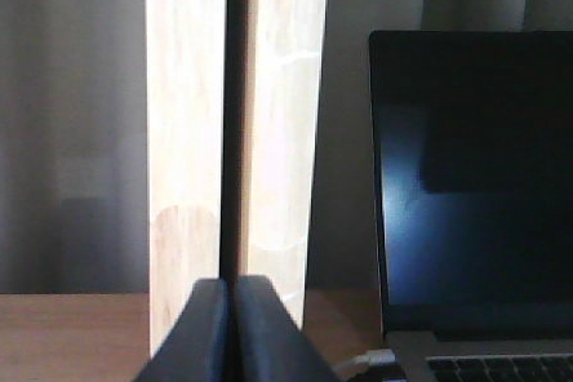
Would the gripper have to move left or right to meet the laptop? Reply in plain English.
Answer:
Right for the laptop.
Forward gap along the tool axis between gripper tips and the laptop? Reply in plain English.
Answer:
The laptop: 32.1 centimetres.
